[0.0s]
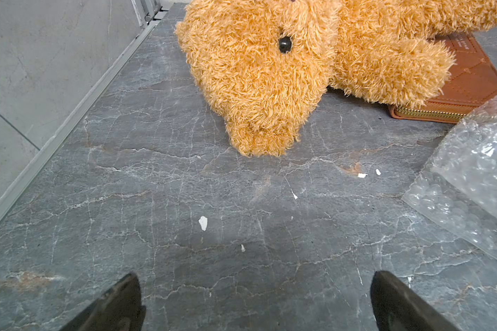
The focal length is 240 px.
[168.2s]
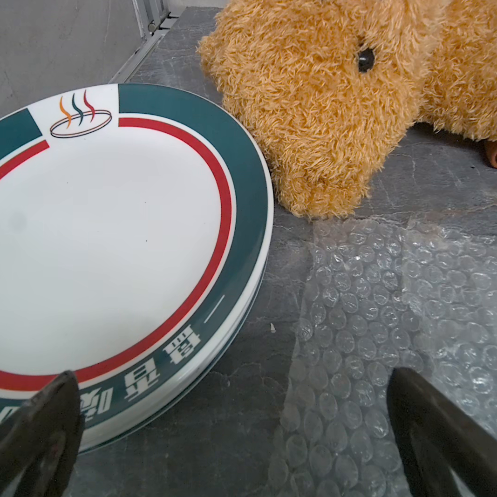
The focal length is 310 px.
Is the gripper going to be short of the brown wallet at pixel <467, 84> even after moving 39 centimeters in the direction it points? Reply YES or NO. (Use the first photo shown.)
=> NO
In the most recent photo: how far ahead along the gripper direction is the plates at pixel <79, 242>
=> That'd be 9.0 centimeters.
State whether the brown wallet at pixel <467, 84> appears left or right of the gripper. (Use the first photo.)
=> right
